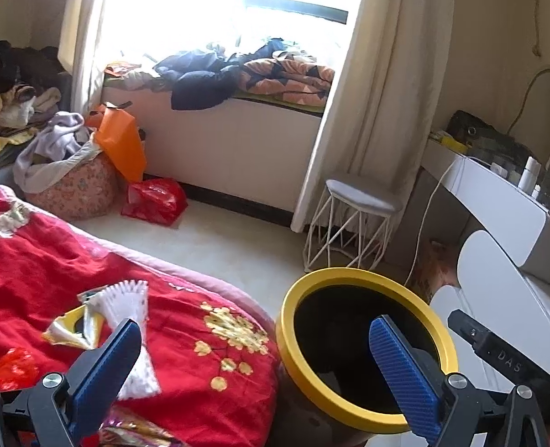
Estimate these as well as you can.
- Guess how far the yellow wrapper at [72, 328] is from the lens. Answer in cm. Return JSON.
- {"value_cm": 22.2}
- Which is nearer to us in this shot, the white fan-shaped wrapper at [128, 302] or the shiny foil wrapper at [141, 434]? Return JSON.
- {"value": "shiny foil wrapper"}
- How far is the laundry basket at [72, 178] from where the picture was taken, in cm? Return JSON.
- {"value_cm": 108.9}
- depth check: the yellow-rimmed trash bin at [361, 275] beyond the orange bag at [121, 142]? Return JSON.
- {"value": false}
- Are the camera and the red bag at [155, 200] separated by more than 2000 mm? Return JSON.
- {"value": false}
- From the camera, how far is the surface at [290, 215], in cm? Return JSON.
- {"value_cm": 158.8}
